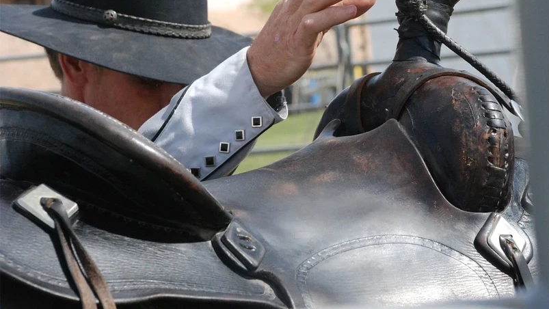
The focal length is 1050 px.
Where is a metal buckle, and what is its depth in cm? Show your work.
Position in the image: (37, 208)
Opposite edges: (15, 200), (78, 209)
Size in pixels = sqrt((78 - 15)^2 + (209 - 200)^2) = 64 px
Real size ≈ 5.1 cm
Distance from the camera = focal length * real size / size in pixels = 1050 * 5.1 / 64 = 83.7 cm
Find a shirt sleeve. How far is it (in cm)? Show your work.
Position in the image: (215, 120)
Opposite edges: (166, 150), (279, 93)
Size in pixels = sqrt((279 - 166)^2 + (150 - 93)^2) = 127 px
Real size ≈ 14.7 cm
Distance from the camera = focal length * real size / size in pixels = 1050 * 14.7 / 127 = 121.5 cm
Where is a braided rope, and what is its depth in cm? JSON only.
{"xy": [418, 14], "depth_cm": 106.6}
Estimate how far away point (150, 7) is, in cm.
149.7
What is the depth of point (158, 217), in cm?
86.7
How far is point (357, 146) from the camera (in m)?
1.031
